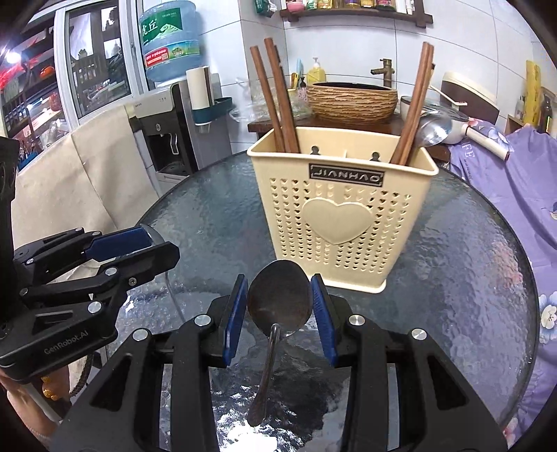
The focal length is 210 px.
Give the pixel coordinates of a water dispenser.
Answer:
(164, 132)

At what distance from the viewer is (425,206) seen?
1.079 ft

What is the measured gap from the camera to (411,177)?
12.2 cm

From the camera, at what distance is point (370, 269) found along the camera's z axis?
0.667 feet

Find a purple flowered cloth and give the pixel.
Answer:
(515,181)

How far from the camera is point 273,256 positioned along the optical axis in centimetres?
28.4

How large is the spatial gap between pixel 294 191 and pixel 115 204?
1027 millimetres

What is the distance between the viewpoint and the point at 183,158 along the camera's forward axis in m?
0.826

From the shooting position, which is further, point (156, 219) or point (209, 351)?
point (156, 219)

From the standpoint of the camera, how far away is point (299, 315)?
0.112 metres

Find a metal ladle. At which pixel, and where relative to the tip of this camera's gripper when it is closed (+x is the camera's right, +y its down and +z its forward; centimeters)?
(433, 129), offset (13.6, -12.0, 0.9)

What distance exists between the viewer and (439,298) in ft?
0.649

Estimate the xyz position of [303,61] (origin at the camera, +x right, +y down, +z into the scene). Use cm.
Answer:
(13.9, -88.5, 91.8)

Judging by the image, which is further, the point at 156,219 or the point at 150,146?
the point at 150,146

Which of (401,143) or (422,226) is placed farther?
(422,226)

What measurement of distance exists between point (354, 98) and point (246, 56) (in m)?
0.482

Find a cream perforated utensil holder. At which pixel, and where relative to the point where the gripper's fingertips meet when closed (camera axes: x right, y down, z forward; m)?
[343, 205], offset (0.048, -0.050, 0.028)

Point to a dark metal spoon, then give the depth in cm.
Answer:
(280, 299), 11.5 cm

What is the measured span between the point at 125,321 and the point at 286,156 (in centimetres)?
28.5

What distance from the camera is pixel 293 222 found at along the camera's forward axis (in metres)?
0.190

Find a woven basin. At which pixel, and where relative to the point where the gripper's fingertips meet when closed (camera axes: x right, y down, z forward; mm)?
(352, 101), offset (253, -459, 491)

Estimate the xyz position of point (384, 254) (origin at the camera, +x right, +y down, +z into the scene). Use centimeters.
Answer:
(9.8, 2.8, 18.0)

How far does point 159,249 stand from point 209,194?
324 mm
